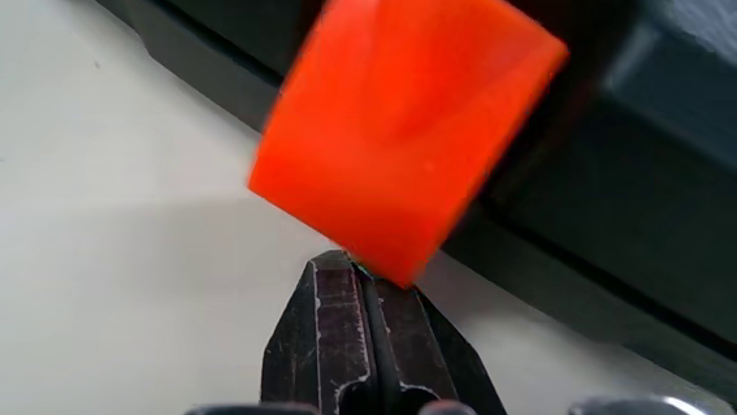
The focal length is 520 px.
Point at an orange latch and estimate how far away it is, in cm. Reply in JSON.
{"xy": [406, 112], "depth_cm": 6.4}
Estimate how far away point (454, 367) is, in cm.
7.1
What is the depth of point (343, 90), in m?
0.07
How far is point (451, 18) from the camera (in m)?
0.06
